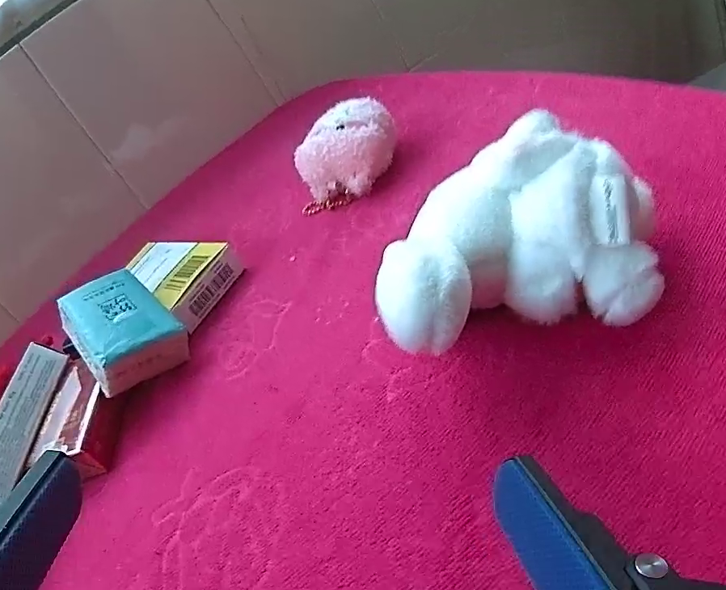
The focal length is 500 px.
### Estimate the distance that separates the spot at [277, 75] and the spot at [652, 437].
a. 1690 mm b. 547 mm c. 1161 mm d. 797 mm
b

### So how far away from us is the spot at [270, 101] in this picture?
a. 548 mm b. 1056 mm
a

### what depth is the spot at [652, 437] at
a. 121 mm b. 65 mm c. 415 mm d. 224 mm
a

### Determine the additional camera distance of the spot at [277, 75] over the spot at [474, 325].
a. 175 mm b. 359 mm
b

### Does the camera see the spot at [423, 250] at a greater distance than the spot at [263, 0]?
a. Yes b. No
b

